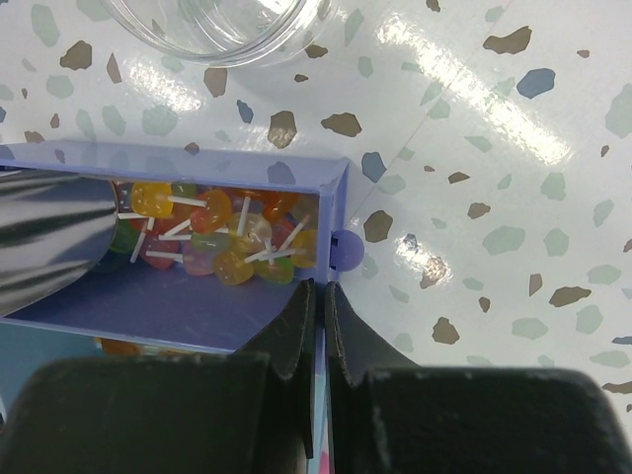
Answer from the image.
Operator: What's the depth of point (x=347, y=244) in this frame?
Robot: Depth: 17.6 cm.
Operator: Check whether the distance from the camera to point (x=32, y=280) is below 21 cm.
Robot: Yes.
Operator: Based on this photo, what's the distance between point (x=610, y=133) and point (x=443, y=38)?
Robot: Straight line: 8.9 cm.
Operator: Is point (x=76, y=343) nearer the camera than point (x=42, y=185) is?
Robot: No.
Operator: What depth does the camera see point (x=443, y=38) at?
Robot: Depth: 17.1 cm.
Operator: Say the depth of point (x=610, y=133).
Robot: The camera is 17.6 cm from point (x=610, y=133).
Operator: What's the camera depth reading for point (x=532, y=335)?
Robot: Around 22.3 cm.
